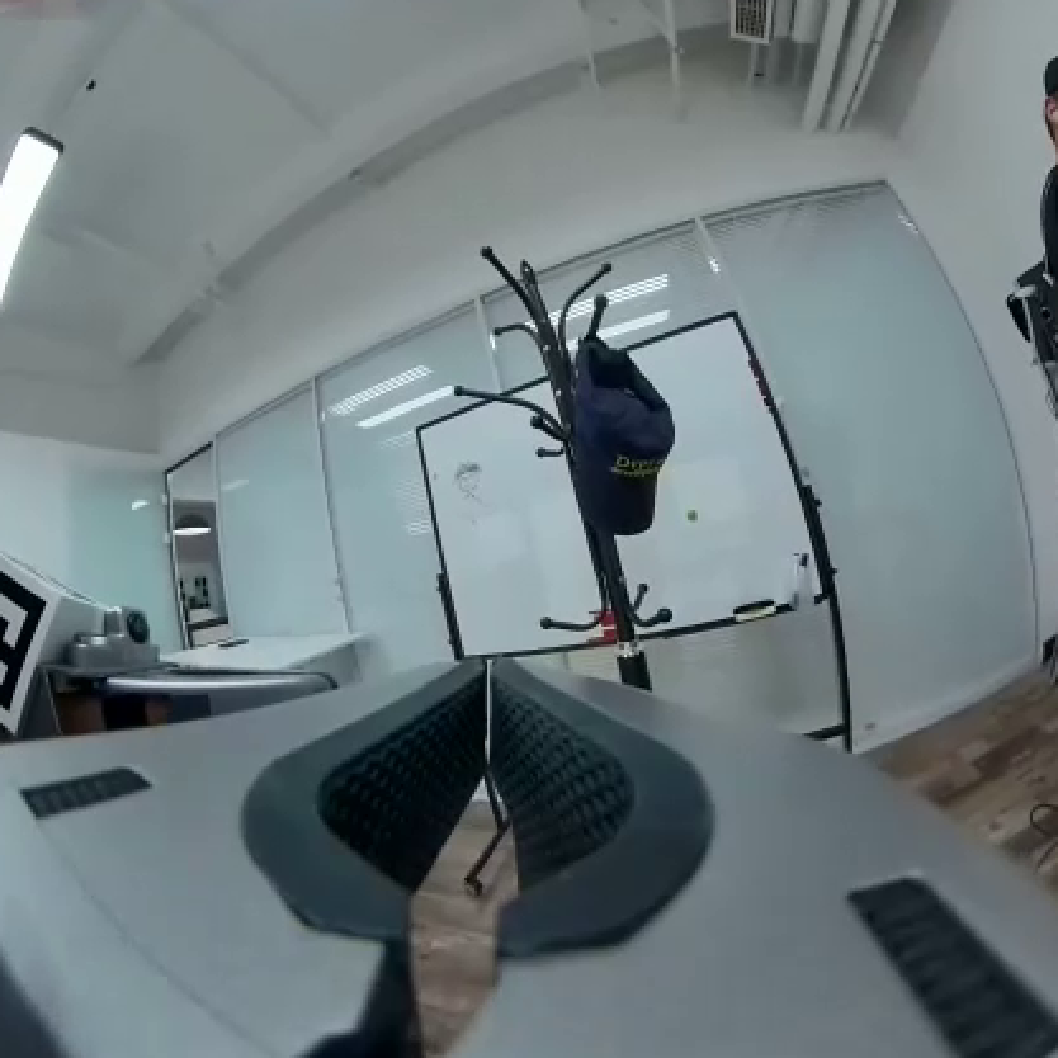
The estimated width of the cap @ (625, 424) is 129 millimeters.
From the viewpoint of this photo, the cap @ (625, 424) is 460 millimeters away.
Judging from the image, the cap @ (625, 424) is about 251 millimeters long.
